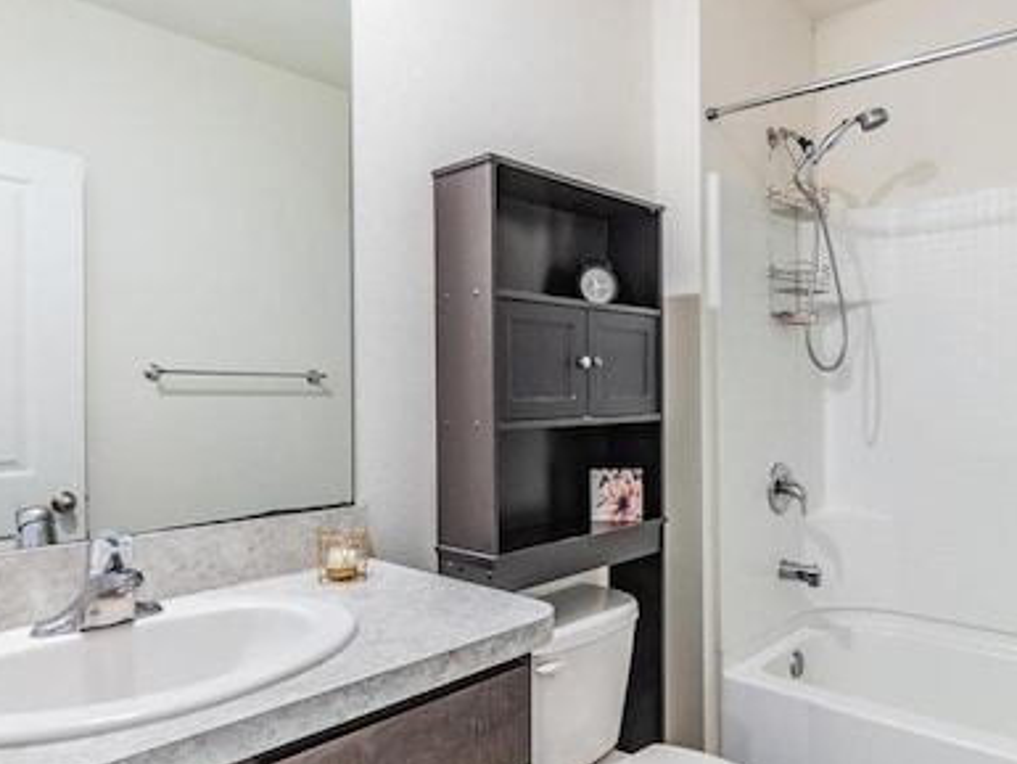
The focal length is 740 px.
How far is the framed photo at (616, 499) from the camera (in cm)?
186.3
